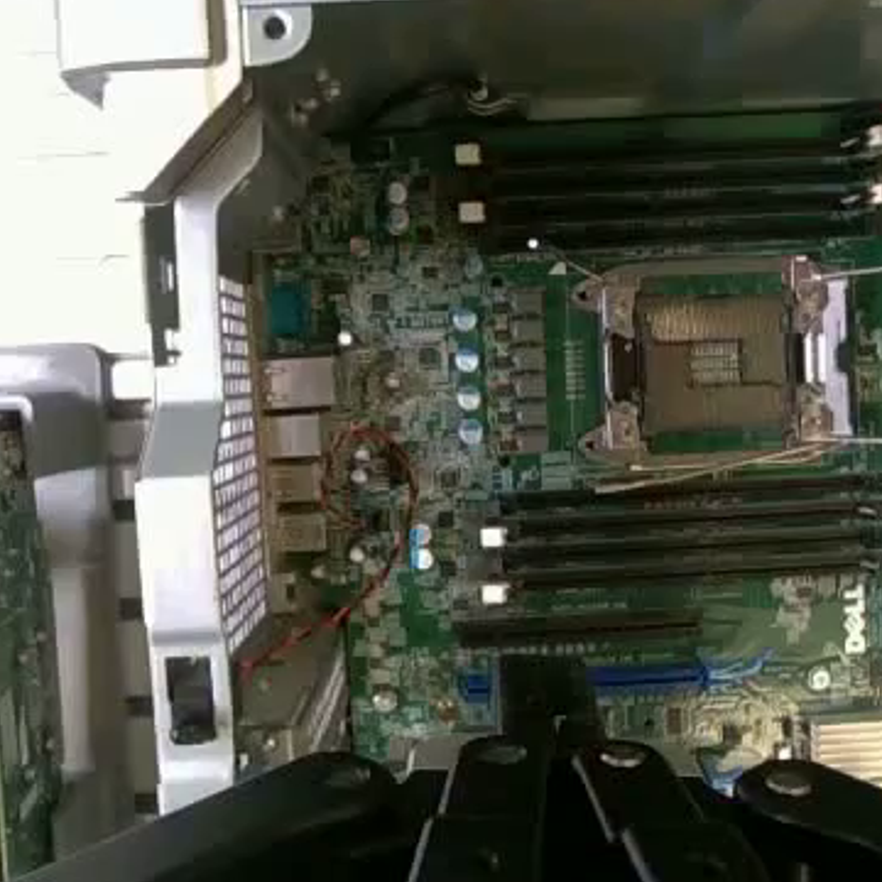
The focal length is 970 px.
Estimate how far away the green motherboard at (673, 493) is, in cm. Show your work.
Physical size ≈ 23.5 cm
Edges: (666, 117), (679, 744)
Apparent size = √((679 - 666)² + (744 - 117)²) = 627 px
Depth = focal length × physical size / apparent size = 970 × 23.5 / 627 = 36.4 cm
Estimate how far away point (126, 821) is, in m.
0.38
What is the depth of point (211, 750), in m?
0.21
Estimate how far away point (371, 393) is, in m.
0.36
